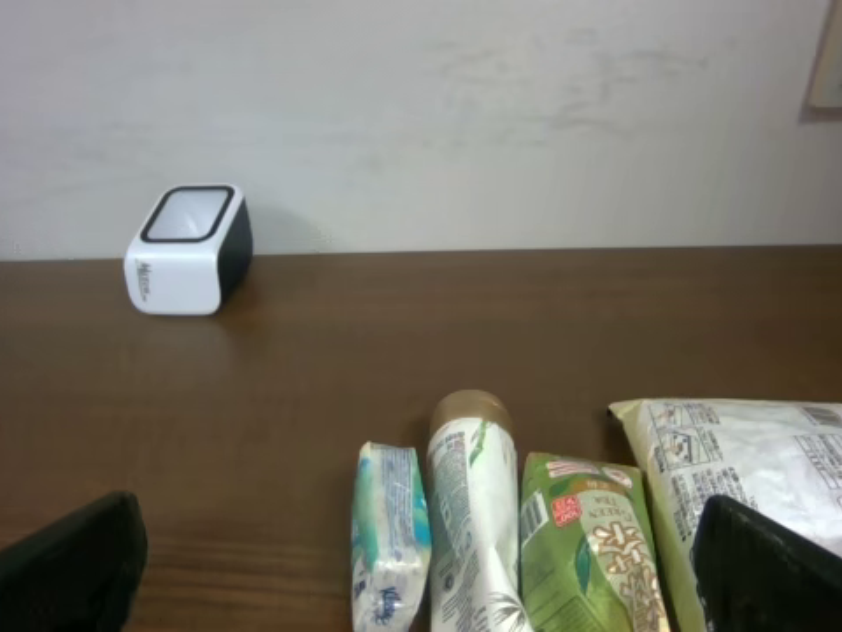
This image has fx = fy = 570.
| jaw tips to the green snack pouch at <588, 564> forward along the tool axis | 10 cm. |
| lateral and vertical fingertip move to the green snack pouch at <588, 564> | 7 cm right, 12 cm down. |
